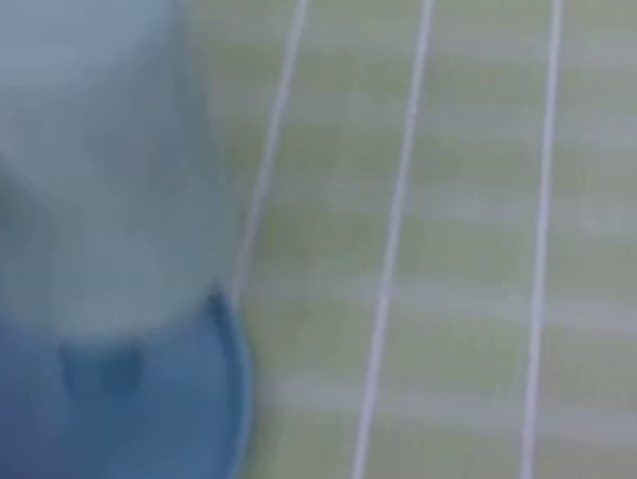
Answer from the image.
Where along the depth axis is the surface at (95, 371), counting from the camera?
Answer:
45.2cm
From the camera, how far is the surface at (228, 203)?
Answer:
41.1cm
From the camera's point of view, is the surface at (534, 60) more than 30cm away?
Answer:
yes
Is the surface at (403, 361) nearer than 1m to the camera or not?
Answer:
yes
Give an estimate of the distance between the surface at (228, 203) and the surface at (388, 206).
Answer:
11.7cm
